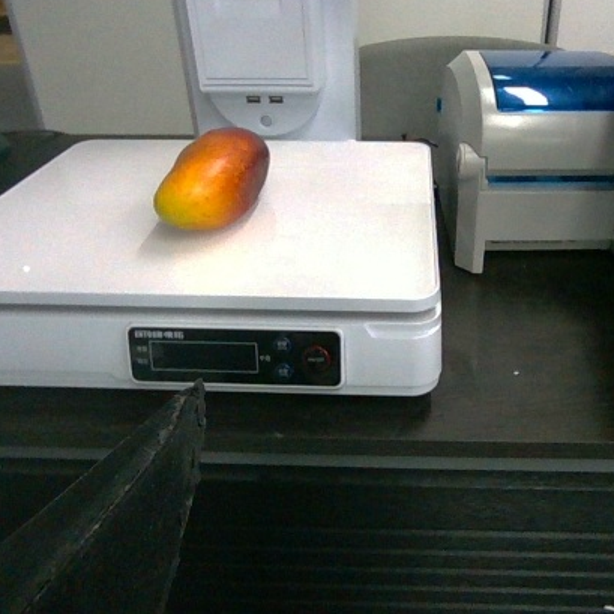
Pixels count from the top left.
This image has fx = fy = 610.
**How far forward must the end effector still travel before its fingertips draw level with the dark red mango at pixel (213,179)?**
30.4 cm

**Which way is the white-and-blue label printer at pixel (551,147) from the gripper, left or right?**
right

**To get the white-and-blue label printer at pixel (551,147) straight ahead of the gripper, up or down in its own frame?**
down

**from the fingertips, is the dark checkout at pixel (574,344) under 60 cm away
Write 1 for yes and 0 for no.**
1

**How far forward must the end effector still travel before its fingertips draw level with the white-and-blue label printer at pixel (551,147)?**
40.1 cm

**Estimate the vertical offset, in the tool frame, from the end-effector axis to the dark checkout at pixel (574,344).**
down: 21.5 cm

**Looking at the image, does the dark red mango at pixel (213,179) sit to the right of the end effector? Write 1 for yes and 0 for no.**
0

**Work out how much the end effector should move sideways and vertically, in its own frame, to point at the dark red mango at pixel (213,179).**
left: 13.3 cm, down: 8.3 cm

